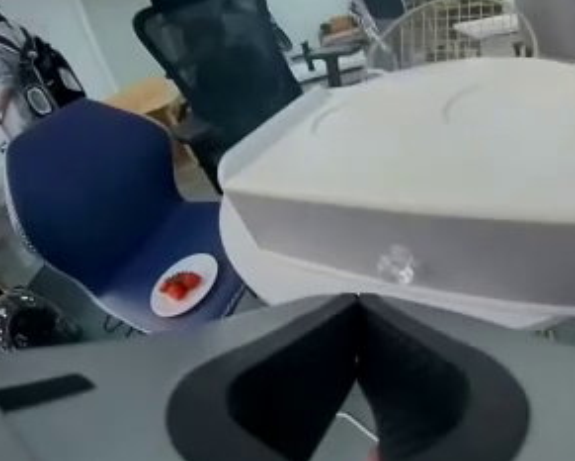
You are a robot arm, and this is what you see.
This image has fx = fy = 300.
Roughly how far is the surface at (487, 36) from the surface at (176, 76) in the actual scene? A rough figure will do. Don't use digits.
Fifty-nine inches
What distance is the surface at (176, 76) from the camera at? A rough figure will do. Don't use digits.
Thirty-eight inches
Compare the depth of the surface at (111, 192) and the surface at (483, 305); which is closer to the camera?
The surface at (483, 305)
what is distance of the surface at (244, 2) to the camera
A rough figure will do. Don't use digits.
Thirty-eight inches
